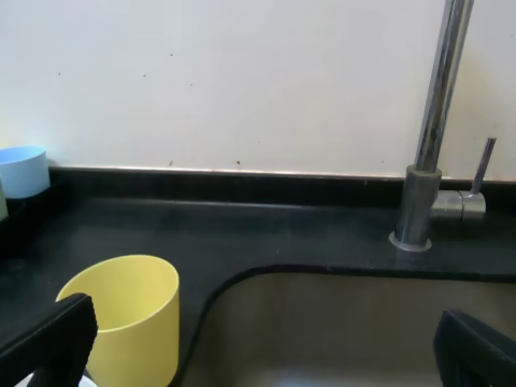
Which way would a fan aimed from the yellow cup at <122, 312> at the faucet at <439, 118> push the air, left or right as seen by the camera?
right
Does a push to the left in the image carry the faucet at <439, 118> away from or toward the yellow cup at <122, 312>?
toward
